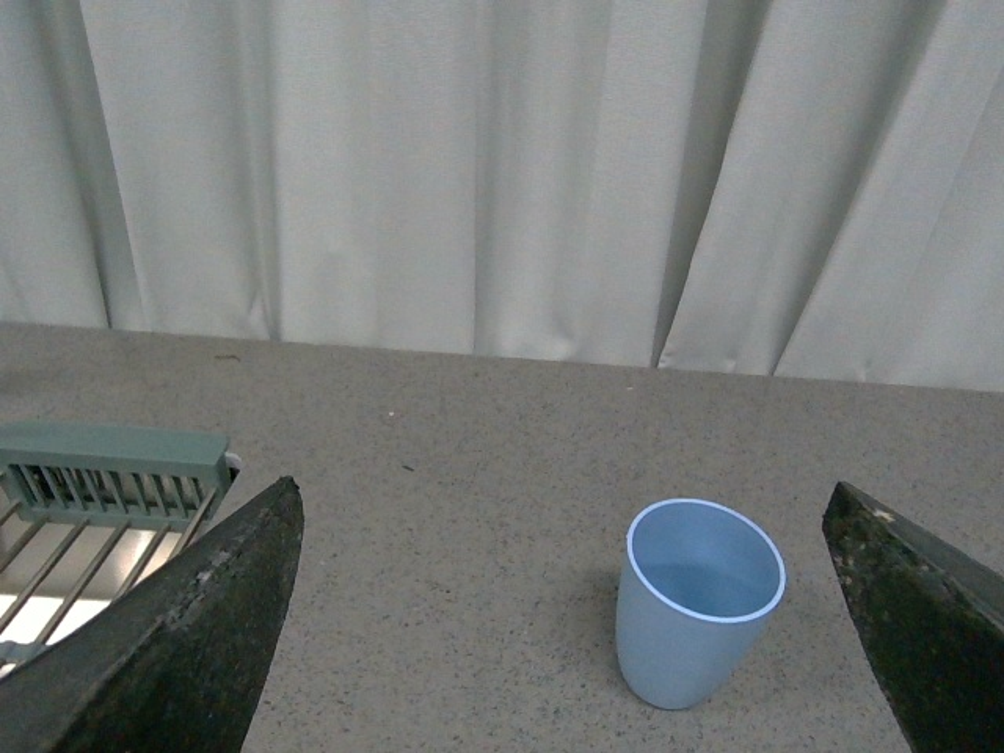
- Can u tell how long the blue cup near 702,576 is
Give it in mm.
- 114 mm.
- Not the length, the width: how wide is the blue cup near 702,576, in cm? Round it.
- 7 cm.
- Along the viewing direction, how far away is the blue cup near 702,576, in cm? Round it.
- 36 cm.
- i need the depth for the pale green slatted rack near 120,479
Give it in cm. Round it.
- 48 cm.
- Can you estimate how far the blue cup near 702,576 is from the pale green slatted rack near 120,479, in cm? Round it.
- 43 cm.
